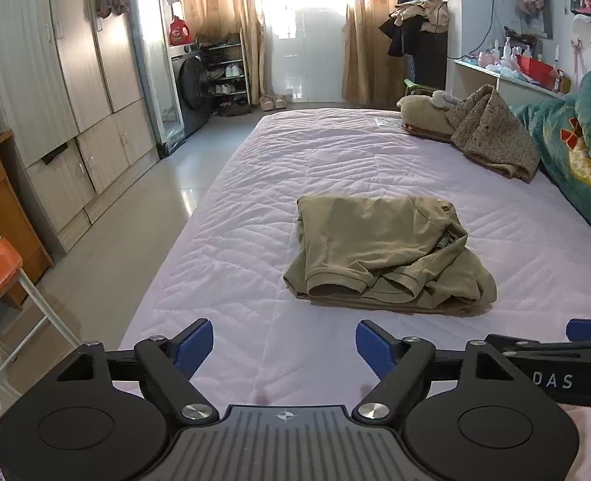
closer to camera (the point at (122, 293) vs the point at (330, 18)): The point at (122, 293)
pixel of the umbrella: Not found
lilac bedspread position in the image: (331, 156)
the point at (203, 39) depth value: 2.499 m
